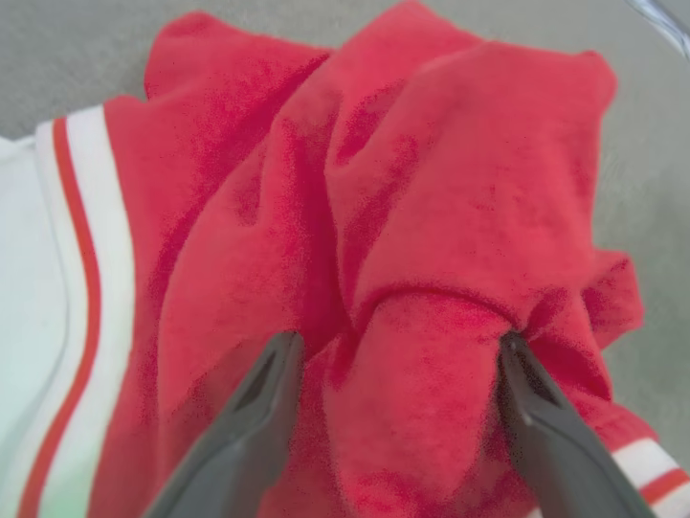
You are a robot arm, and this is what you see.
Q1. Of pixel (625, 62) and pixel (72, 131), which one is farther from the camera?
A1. Pixel (625, 62)

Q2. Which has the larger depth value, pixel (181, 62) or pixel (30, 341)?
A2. Pixel (181, 62)

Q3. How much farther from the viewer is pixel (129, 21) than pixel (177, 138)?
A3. 4.8 centimetres

